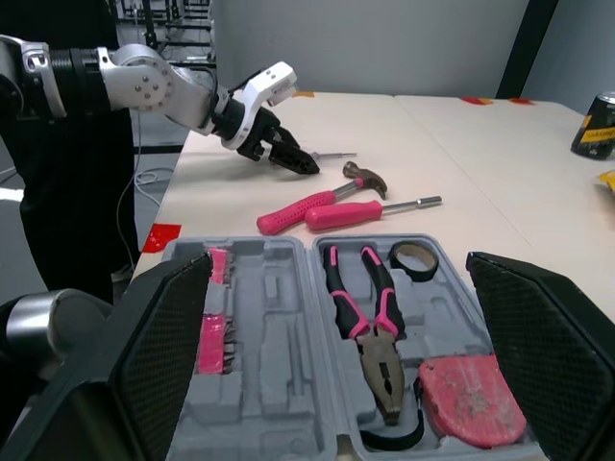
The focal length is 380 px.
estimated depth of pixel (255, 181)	454 mm
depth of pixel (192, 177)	455 mm
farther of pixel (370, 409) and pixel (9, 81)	Pixel (9, 81)
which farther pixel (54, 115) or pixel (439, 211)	Pixel (439, 211)
